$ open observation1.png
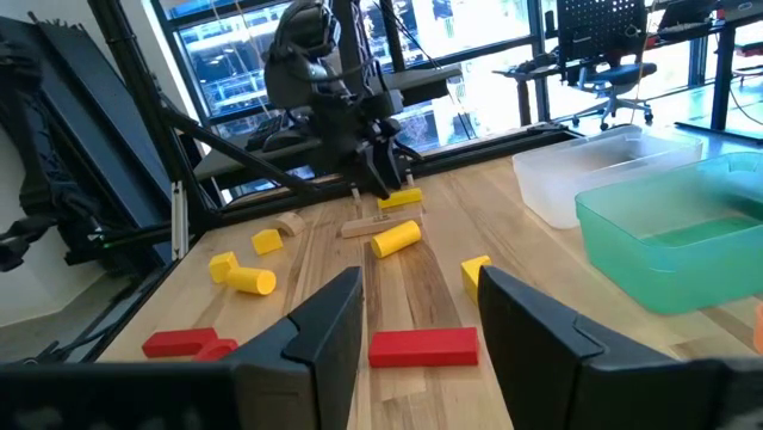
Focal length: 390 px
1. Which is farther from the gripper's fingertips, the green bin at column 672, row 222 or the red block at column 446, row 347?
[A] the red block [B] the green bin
[B]
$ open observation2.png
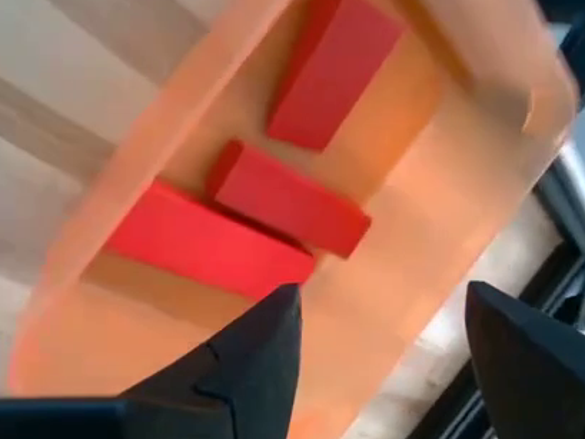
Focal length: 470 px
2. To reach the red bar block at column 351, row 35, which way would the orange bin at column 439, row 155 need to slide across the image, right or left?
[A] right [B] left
[B]
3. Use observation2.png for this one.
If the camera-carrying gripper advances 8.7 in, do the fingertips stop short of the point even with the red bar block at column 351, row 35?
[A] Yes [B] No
[B]
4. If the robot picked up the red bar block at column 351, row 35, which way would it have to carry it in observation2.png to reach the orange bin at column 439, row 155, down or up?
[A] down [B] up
[A]
